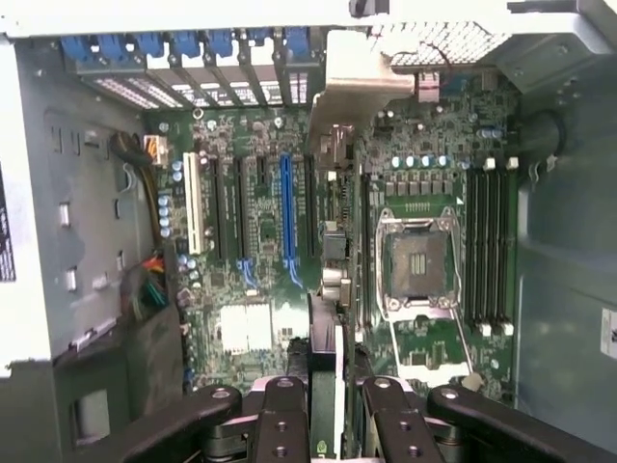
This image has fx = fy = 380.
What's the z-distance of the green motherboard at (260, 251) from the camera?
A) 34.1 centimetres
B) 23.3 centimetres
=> A
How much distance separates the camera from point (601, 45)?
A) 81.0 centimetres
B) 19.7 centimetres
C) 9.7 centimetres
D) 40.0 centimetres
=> B
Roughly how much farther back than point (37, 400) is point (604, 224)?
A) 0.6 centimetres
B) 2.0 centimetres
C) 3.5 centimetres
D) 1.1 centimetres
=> C
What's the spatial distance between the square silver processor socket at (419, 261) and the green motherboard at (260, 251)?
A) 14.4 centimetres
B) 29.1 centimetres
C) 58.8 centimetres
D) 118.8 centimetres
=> A
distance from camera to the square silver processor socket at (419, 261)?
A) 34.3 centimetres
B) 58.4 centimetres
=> A
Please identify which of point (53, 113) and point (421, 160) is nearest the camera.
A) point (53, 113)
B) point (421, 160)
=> A
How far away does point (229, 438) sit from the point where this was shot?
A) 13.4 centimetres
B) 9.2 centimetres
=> B
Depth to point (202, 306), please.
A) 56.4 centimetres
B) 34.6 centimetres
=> B
